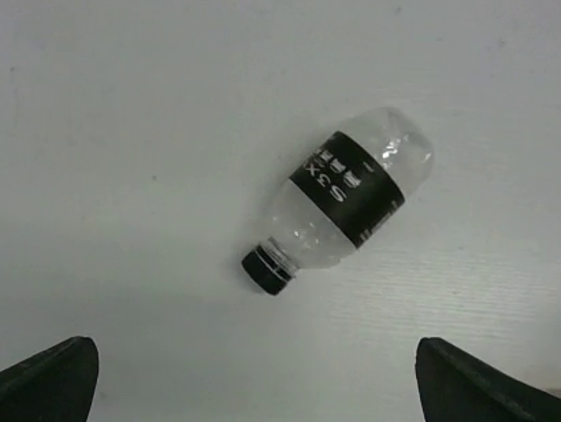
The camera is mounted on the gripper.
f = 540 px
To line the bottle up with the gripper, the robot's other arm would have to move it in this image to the left.
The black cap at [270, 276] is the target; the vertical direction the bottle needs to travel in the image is down.
